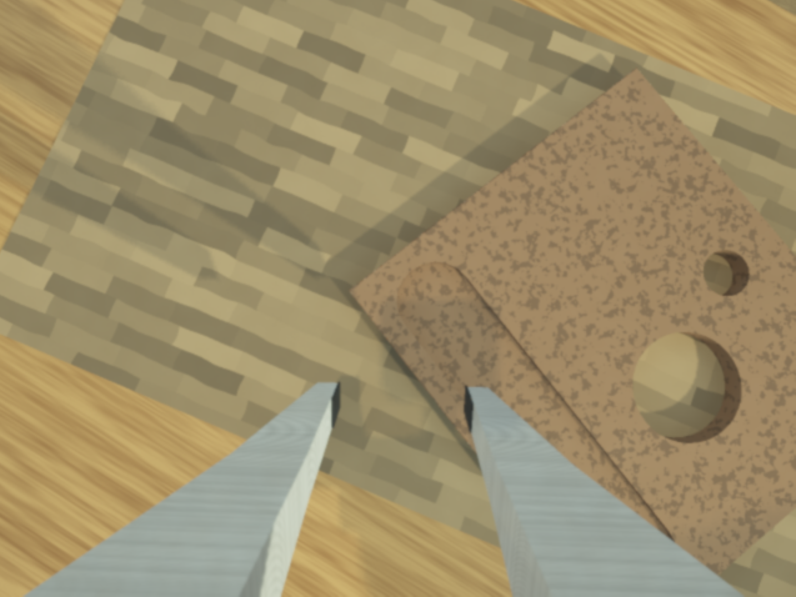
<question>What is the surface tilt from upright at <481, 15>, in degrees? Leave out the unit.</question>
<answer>90</answer>
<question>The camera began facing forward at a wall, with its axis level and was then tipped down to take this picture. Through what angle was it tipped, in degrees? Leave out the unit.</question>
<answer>86</answer>
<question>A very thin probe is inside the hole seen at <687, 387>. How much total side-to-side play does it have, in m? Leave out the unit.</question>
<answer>0.048</answer>
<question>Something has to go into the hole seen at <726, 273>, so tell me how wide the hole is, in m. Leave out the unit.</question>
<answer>0.021</answer>
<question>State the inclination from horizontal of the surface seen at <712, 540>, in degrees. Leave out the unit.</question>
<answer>0</answer>
